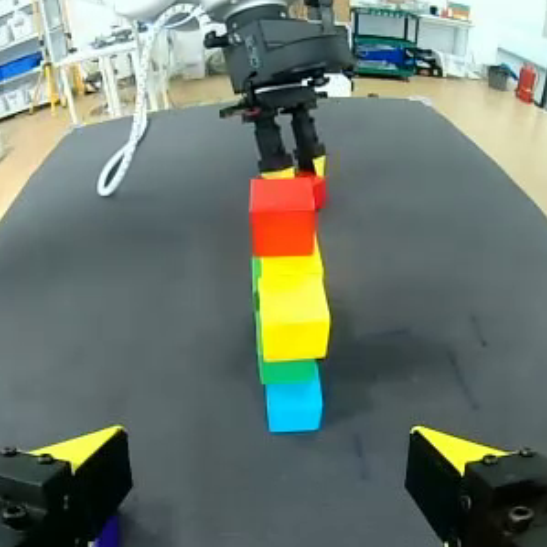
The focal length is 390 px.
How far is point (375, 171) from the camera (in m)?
0.432
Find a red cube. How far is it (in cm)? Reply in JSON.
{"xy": [280, 205], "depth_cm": 17.7}
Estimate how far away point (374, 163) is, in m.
0.445
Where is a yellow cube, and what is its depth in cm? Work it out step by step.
Pixel: (293, 302)
Edges: (294, 278), (294, 359)
Size in the image = 359 - 278 = 81 px
Physical size: about 3.8 cm
Depth = focal length * physical size / size in the image = 390 * 3.8 / 81 = 18.3 cm
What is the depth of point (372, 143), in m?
0.488
